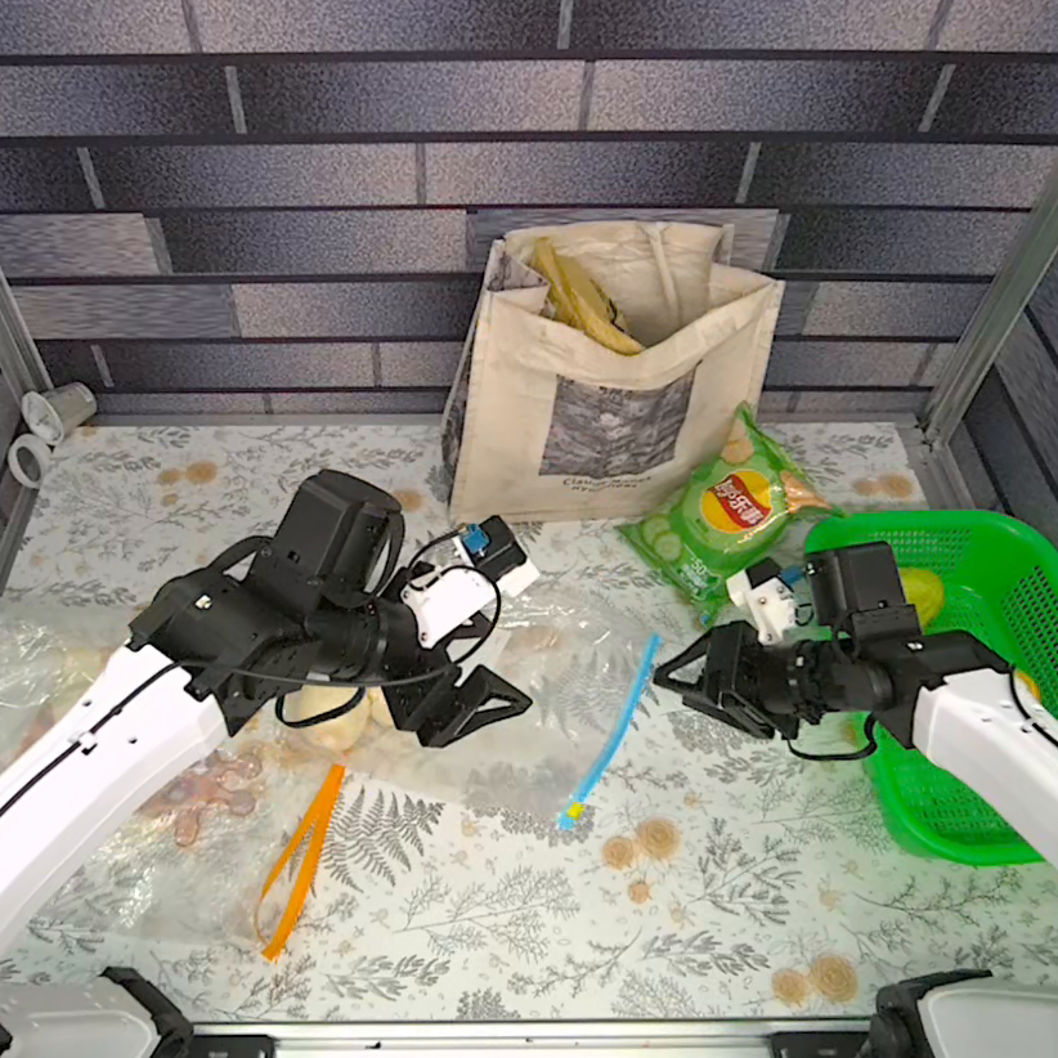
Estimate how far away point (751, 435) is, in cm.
102.3
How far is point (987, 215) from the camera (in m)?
1.05
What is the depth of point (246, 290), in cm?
112.1
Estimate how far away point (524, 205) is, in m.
1.04
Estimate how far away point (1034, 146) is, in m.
0.98
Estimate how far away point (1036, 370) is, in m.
1.08
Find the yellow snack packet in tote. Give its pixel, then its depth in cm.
(578, 299), 96.7 cm
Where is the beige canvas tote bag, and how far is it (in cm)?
(547, 426), 101.0 cm
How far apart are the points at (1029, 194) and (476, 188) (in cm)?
60.6
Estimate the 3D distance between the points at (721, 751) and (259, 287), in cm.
73.9
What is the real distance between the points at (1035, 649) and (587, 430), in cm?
52.4
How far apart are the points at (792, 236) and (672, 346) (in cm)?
29.3
